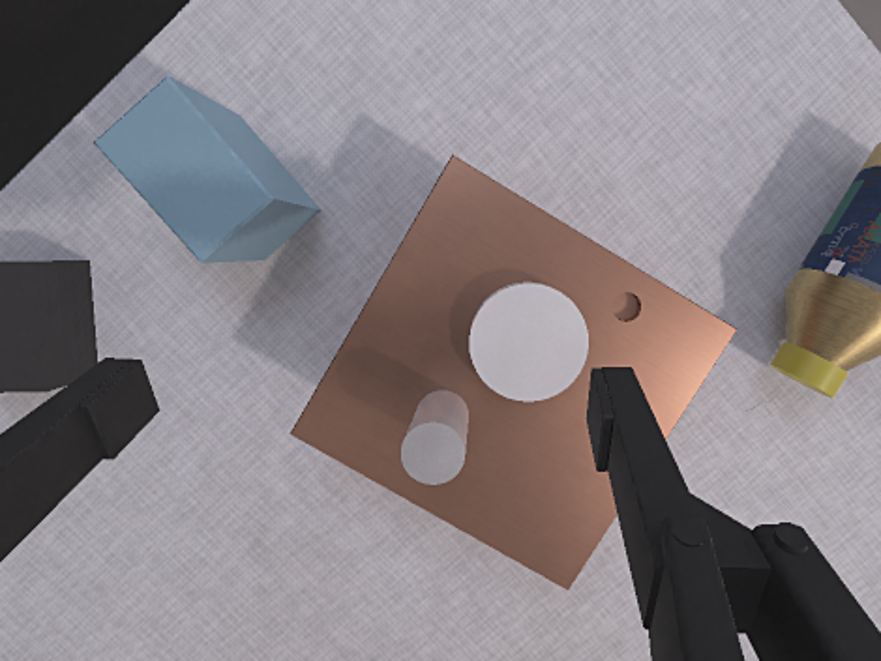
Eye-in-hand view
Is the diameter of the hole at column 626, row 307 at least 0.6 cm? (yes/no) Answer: yes
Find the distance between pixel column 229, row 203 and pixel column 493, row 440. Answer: approx. 14.2 cm
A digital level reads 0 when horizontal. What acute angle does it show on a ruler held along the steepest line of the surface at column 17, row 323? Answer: approx. 0°
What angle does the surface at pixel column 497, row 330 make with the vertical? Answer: approx. 90°
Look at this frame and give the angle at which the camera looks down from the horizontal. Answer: approx. 80°
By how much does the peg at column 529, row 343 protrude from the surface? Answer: approx. 1.1 cm
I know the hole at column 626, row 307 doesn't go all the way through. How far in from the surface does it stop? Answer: approx. 0.6 cm
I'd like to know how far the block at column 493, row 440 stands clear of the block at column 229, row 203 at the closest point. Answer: approx. 5.2 cm
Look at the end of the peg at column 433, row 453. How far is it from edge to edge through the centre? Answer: approx. 2.1 cm
